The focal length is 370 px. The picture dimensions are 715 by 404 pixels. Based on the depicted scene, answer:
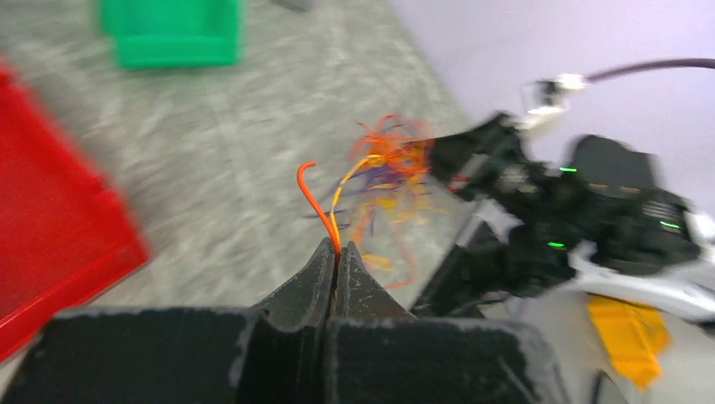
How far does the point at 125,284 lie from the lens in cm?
30.7

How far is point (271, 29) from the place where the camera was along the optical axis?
0.482 metres

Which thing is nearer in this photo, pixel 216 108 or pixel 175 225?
pixel 175 225

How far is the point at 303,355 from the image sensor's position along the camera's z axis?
0.048 meters

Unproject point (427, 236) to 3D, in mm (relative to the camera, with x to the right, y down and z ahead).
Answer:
(104, 46, 531)

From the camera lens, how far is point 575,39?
55.1cm

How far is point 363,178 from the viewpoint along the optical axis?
1.622 ft

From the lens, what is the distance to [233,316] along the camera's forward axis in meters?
0.034

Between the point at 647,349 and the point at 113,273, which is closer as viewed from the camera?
the point at 113,273

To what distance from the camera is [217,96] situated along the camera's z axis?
40.8cm

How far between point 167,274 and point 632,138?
0.687m

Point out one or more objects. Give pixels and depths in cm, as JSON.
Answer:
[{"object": "red bin", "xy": [51, 236], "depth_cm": 28.7}]

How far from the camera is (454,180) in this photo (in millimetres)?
380

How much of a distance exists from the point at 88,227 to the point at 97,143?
0.079 meters

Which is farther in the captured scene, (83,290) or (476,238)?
(476,238)

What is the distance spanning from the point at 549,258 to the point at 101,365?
0.461 m

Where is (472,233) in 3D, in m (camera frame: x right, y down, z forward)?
(0.185, 0.047, 0.580)

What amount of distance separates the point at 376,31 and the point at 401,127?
7.03 inches
